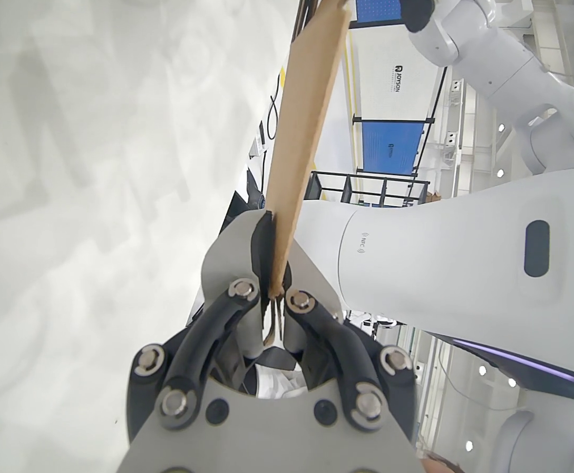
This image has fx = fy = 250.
- which of point 363,285 and point 419,150 does the camera see from farther away
= point 419,150
- Estimate the camera's range to point 476,72. (in centimetres) Number only.
= 39.3
- Which object, point 212,60 or point 429,167, has more distance to the camera?
= point 429,167
- camera to point 396,22 distance pls
(in centimetres) Number only.
= 259.5
- What is the distance between point 212,60 and point 419,150, measured point to point (centimetres)? Number only.
= 433.8
- Tell me the distance between point 429,167 and point 396,22. (in centimetres) Number only.
= 270.7
